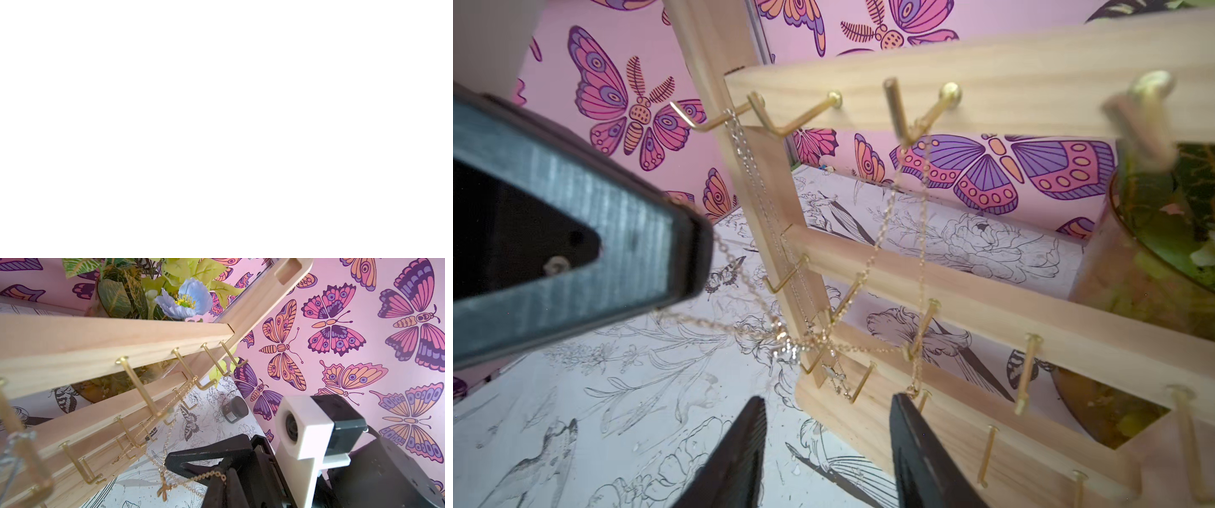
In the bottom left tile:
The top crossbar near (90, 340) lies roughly 0.09m from the fingertips.
